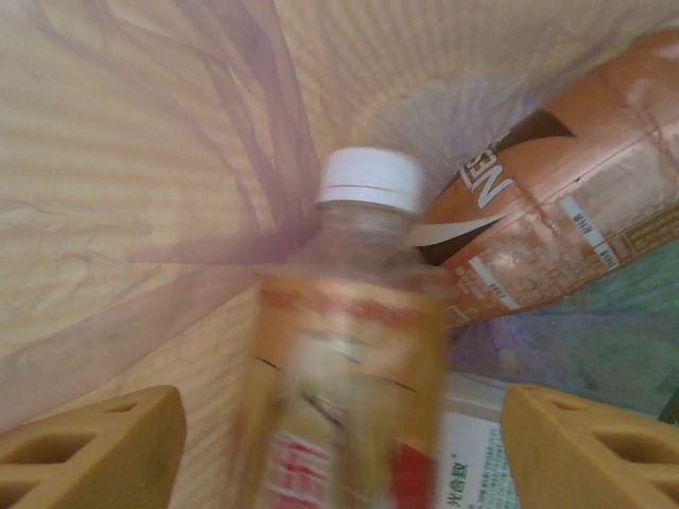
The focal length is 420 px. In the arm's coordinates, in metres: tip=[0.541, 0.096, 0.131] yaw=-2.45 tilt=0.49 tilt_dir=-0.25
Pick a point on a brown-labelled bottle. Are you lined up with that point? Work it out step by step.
Brown-labelled bottle: pixel (562, 212)
Spot straight below the gripper: (356, 387)
Error right in the image ≈ 0.053 m
Error up in the image ≈ 0.043 m
Image right, in the arm's axes = (cos(yaw), sin(yaw)) = (cos(-2.45), sin(-2.45)) = (-0.770, -0.638)
Image up, in the arm's axes = (-sin(yaw), cos(yaw)) = (0.638, -0.770)
Move = error right × image right + error up × image up = 0.053 × (-0.770, -0.638) + 0.043 × (0.638, -0.770) = (-0.013, -0.067) m
Target = tip + move = (0.541, 0.096) + (-0.013, -0.067) = (0.528, 0.029) m
Length of the move = √((-0.013)² + (-0.067)²) = 0.068 m
Lined up (within 0.02 m)? 0.068 ≥ 0.02, so no
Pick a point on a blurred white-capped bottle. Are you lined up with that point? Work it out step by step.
Blurred white-capped bottle: pixel (350, 351)
Spot straight below the gripper: (356, 387)
Error right in the image ≈ -0.002 m
Error up in the image ≈ 0.008 m
Image right, in the arm's axes = (cos(yaw), sin(yaw)) = (cos(-2.45), sin(-2.45)) = (-0.770, -0.638)
Image up, in the arm's axes = (-sin(yaw), cos(yaw)) = (0.638, -0.770)
Move = error right × image right + error up × image up = -0.002 × (-0.770, -0.638) + 0.008 × (0.638, -0.770) = (0.007, -0.005) m
Target = tip + move = (0.541, 0.096) + (0.007, -0.005) = (0.548, 0.091) m
Length of the move = √(0.007² + (-0.005)²) = 0.009 m
Lined up (within 0.02 m)? 0.009 < 0.02, so yes
